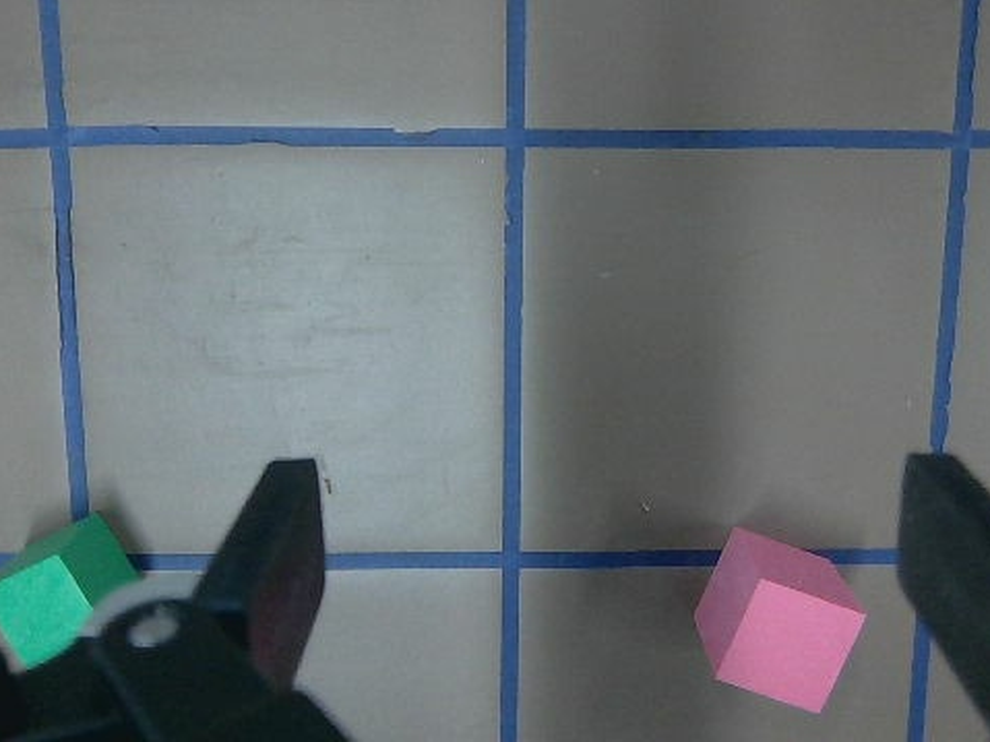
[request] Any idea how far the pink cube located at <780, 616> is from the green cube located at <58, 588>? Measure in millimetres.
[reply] 365 millimetres
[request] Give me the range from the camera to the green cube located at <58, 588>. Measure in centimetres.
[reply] 48.7 centimetres
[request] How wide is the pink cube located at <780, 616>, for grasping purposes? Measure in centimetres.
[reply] 8.4 centimetres
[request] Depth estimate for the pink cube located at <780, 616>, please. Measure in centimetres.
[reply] 48.7 centimetres
